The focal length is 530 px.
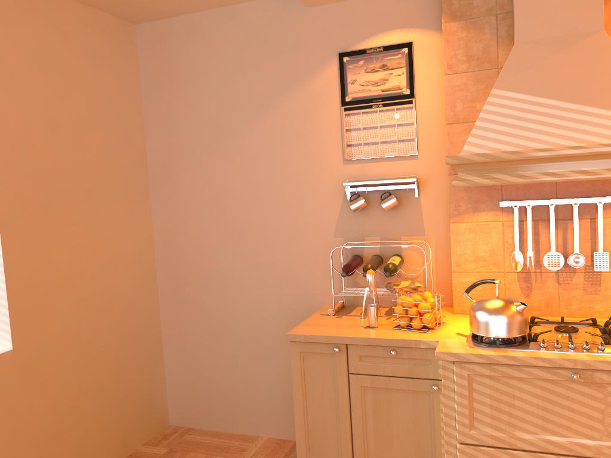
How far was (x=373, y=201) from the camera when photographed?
2996 millimetres

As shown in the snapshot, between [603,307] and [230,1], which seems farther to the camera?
[230,1]

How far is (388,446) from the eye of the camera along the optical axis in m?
2.49

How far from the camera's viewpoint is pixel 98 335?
3.06 metres

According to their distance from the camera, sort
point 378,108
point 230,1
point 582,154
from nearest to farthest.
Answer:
point 582,154 → point 378,108 → point 230,1

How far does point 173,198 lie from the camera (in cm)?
347

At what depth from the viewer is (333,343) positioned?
98.4 inches

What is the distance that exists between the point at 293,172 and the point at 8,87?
153 centimetres

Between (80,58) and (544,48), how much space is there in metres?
2.41

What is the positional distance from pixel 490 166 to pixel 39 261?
86.9 inches

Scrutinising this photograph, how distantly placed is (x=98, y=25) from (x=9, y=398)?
210 cm

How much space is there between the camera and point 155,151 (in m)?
3.48

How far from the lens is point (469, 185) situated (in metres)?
2.15

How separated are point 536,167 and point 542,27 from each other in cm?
65

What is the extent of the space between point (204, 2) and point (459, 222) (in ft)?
6.36

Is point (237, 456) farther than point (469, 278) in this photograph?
Yes

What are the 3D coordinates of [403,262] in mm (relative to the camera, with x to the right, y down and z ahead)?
(539, 183, 2925)

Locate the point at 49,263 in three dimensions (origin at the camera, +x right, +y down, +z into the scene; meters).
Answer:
(-1.33, 0.18, 2.74)

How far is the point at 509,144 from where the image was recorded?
2131 mm

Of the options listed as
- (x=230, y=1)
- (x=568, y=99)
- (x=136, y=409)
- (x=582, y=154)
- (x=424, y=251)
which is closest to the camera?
(x=582, y=154)

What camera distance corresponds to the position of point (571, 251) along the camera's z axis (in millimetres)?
2527

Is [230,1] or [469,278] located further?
[230,1]

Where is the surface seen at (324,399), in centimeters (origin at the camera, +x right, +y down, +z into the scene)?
(9, 83, 258)
